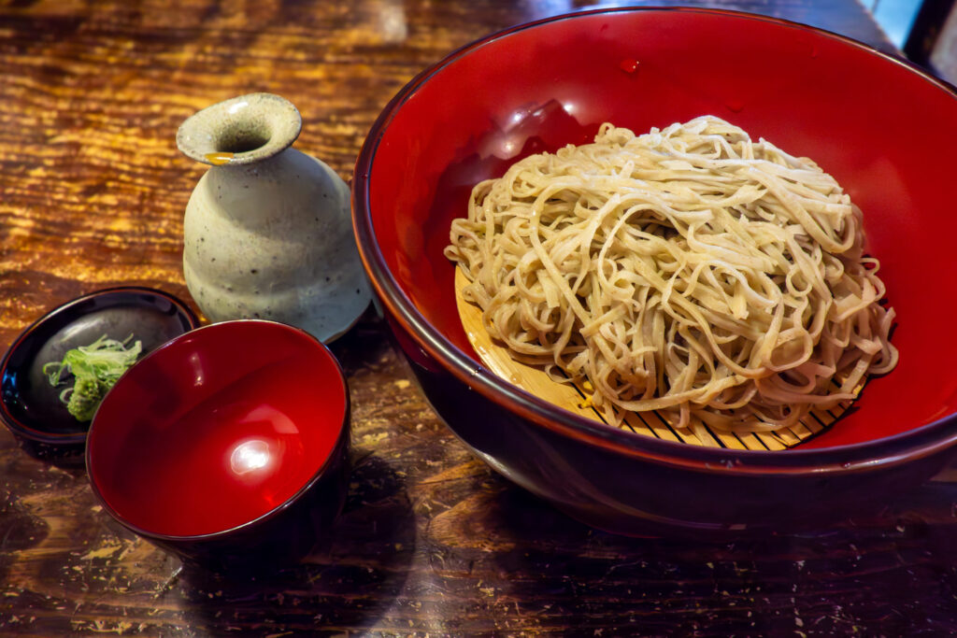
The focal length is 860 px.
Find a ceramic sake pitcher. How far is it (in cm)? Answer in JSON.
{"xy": [268, 223], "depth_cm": 33.6}
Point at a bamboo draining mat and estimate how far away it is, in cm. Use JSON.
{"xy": [634, 419], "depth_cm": 28.9}
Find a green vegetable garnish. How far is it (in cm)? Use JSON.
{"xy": [92, 373], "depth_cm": 32.2}
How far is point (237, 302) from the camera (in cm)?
34.6
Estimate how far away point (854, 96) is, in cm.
33.6
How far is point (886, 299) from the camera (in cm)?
31.5
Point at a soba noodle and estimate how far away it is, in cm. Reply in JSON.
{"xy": [679, 276], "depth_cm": 29.5}
